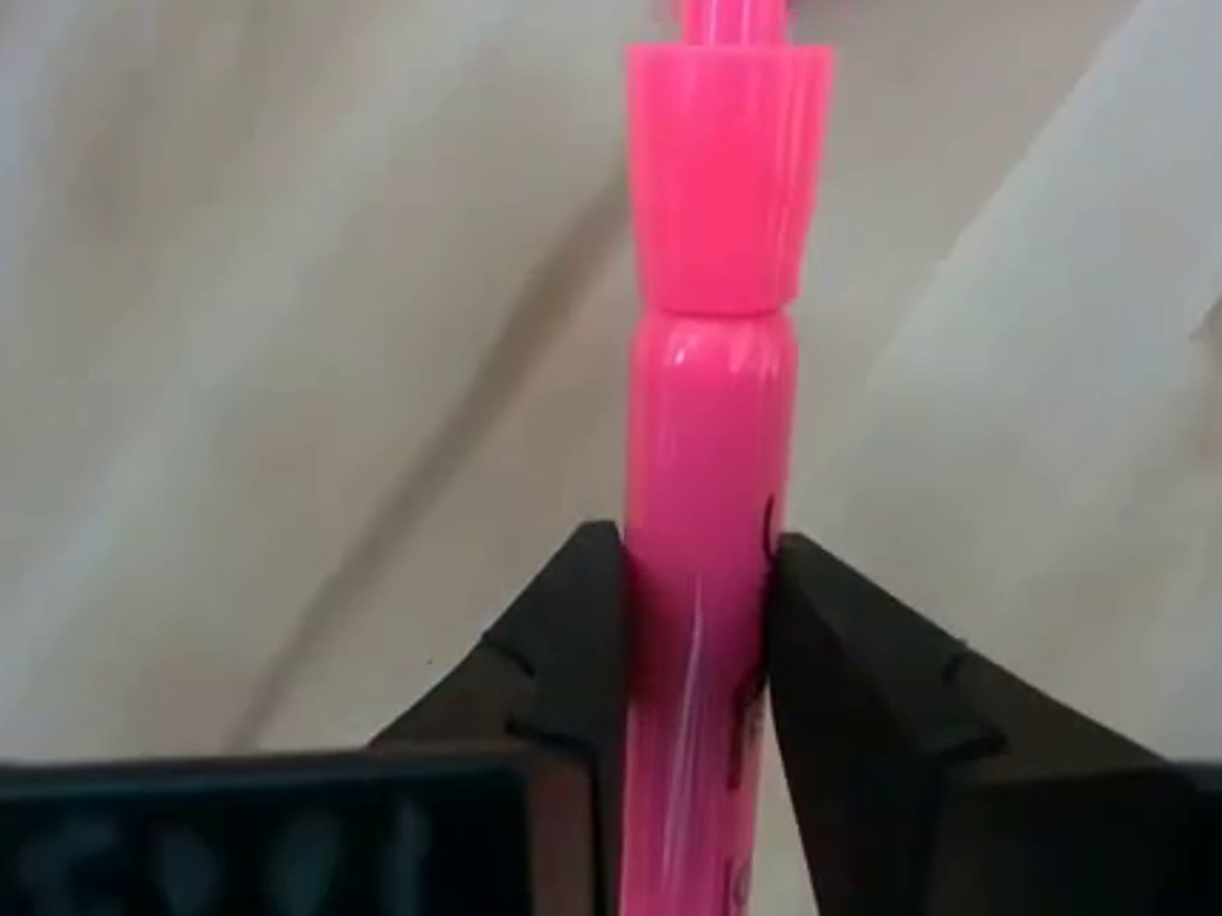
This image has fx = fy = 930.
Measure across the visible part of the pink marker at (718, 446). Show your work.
Physical span ≈ 1.6 cm
Opposite edges: (629, 445), (789, 447)
Apparent span = sqrt((789 - 629)^2 + (447 - 445)^2) = 160 px
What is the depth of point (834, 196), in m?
0.142
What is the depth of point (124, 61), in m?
0.127
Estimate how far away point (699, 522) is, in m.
0.090
